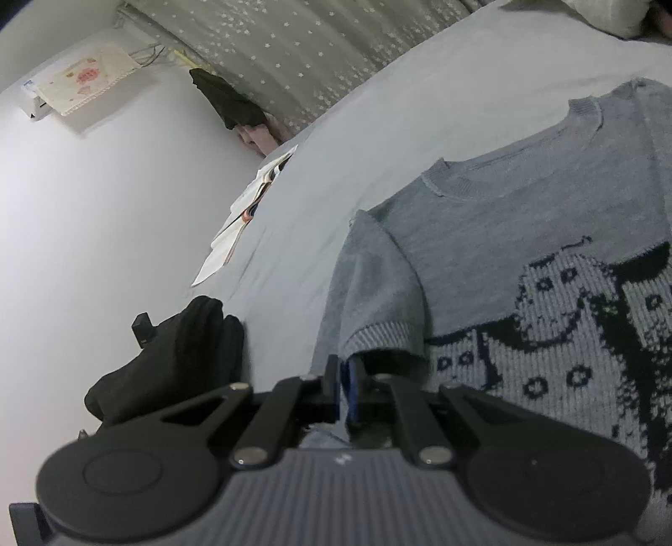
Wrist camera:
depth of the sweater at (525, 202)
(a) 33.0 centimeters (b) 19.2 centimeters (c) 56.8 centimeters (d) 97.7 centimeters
(b) 19.2 centimeters
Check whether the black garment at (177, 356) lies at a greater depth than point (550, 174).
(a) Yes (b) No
(a) Yes
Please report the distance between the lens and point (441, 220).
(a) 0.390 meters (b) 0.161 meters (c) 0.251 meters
(c) 0.251 meters
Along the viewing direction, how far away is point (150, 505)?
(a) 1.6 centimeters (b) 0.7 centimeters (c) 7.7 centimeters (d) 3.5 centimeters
(d) 3.5 centimeters
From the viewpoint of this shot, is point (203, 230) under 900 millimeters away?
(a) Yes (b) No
(b) No
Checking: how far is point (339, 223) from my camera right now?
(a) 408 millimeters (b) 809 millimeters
(a) 408 millimeters
